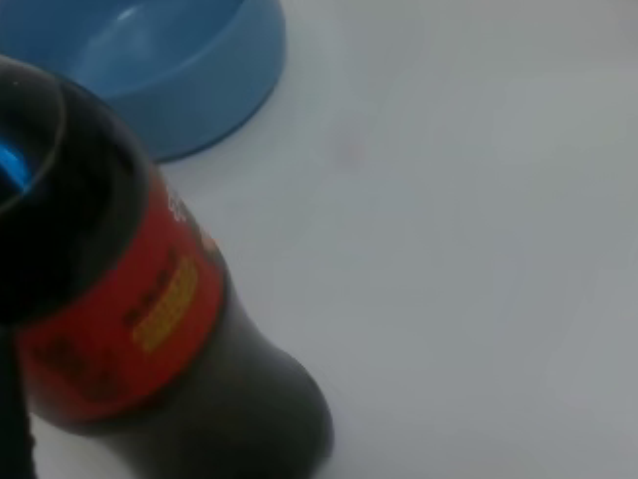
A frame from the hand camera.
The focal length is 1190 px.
claw tip to the bottle at (20, 212) distance (millimeters) ... 159
